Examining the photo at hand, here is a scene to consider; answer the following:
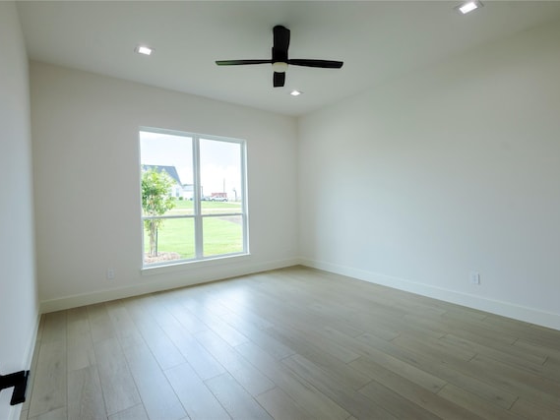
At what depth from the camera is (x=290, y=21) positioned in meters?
2.70

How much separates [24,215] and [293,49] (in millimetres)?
3013

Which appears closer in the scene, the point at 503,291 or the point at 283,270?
the point at 503,291

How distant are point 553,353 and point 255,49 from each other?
394cm

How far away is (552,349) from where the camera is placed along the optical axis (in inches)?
93.3

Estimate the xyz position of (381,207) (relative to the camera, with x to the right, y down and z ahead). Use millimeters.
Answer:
(1487, -44, 4249)

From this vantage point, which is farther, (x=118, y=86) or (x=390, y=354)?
(x=118, y=86)

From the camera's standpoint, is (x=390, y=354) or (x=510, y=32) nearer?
(x=390, y=354)

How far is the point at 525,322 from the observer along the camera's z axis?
9.50ft

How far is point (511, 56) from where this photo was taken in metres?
2.93

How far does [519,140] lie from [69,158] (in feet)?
16.4

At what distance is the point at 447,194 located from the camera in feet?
11.5

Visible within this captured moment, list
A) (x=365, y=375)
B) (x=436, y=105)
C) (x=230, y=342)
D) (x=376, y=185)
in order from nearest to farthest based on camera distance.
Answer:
(x=365, y=375)
(x=230, y=342)
(x=436, y=105)
(x=376, y=185)

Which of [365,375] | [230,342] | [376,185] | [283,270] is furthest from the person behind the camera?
[283,270]

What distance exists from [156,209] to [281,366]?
3.02 meters

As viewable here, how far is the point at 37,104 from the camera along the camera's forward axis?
11.4ft

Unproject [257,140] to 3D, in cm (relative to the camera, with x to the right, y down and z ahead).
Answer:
(-39, -124, 525)

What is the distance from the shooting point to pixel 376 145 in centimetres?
430

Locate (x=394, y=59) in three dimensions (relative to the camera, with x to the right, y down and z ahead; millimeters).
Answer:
(1351, -1775, 3423)

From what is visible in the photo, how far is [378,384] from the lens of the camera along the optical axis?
2011mm

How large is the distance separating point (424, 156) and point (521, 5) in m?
1.67

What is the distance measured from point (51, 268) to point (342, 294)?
3528 millimetres

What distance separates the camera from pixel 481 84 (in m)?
3.16
